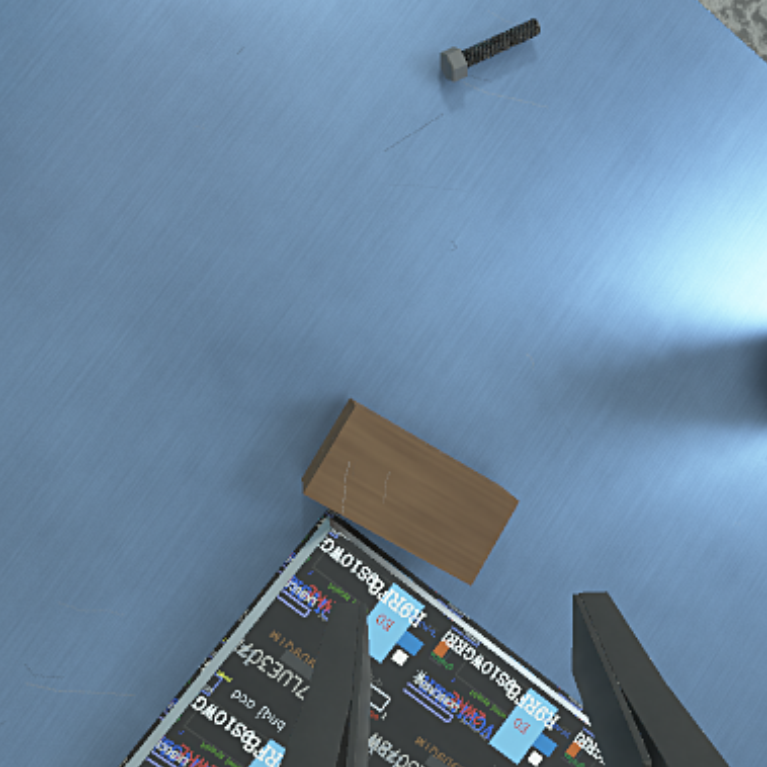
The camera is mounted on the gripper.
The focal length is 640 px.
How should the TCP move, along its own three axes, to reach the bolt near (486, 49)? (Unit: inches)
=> 0.6 inches right, 5.1 inches up and 4.9 inches forward
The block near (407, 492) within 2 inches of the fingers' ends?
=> nope
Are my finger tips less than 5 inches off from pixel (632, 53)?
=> nope
